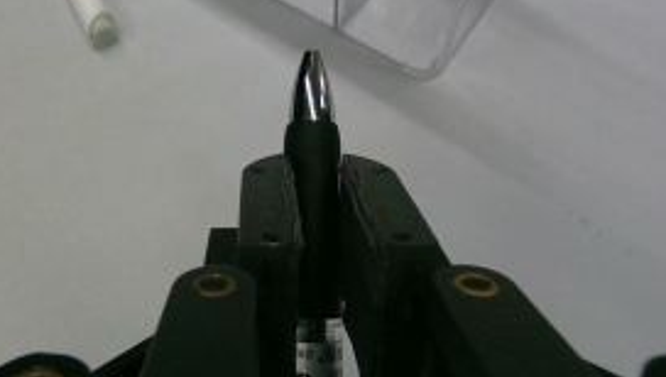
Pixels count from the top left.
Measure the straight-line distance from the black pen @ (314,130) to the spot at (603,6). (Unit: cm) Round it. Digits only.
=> 17
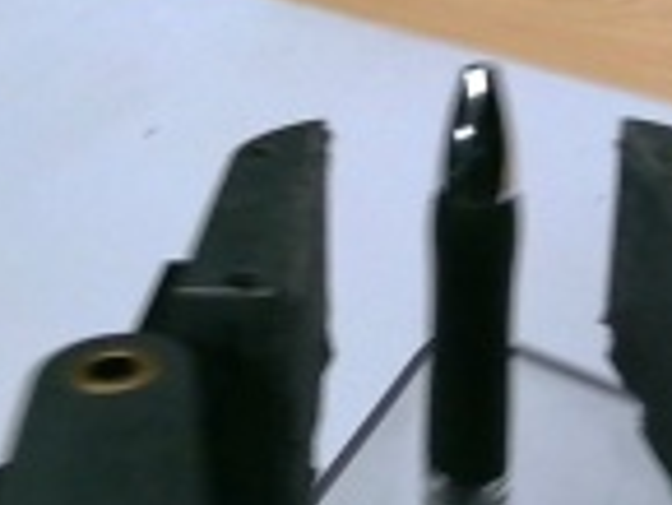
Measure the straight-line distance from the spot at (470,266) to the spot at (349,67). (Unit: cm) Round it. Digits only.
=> 26
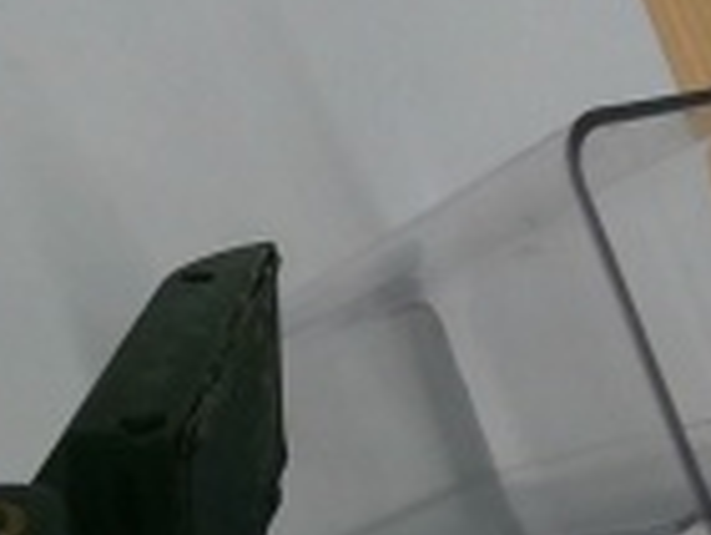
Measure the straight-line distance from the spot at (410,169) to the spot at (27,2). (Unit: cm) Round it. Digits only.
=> 8
